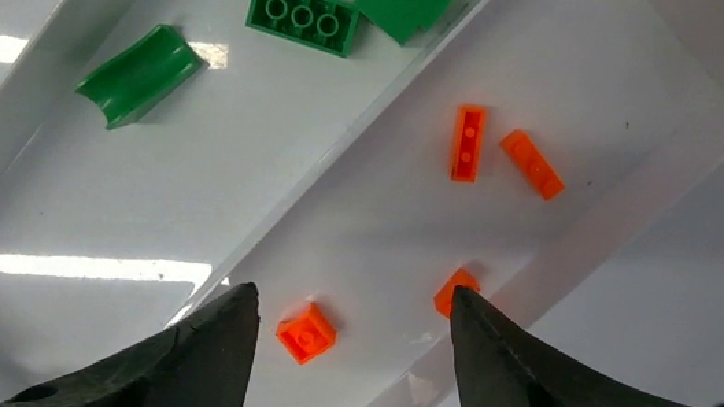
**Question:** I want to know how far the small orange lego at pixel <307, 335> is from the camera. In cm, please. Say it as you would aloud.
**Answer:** twenty centimetres

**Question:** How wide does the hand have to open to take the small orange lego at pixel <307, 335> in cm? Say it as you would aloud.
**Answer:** two centimetres

